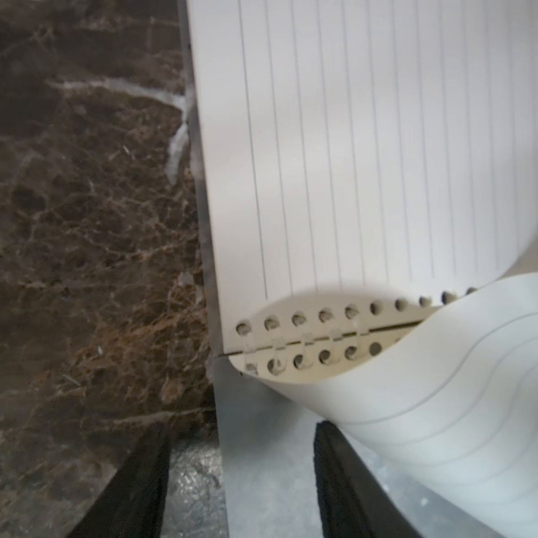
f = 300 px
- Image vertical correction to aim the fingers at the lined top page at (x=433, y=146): up
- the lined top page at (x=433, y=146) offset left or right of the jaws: 70 mm to the right
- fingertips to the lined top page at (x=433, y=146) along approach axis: 55 mm
